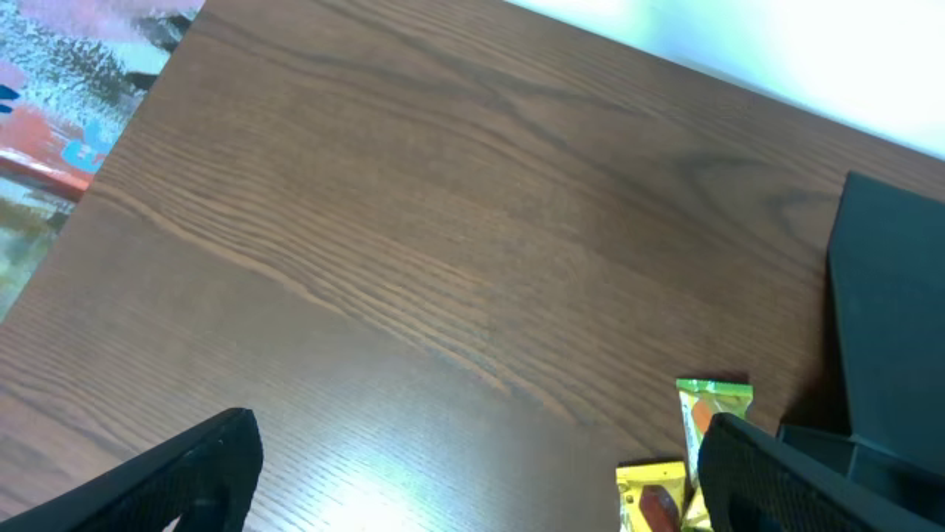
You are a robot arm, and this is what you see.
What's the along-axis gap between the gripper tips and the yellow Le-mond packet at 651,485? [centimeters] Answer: Roughly 19.3 cm ahead of the tips.
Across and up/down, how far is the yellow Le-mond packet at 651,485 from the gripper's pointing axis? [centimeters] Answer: It's 14.0 cm to the right and 25.0 cm down in the gripper's frame.
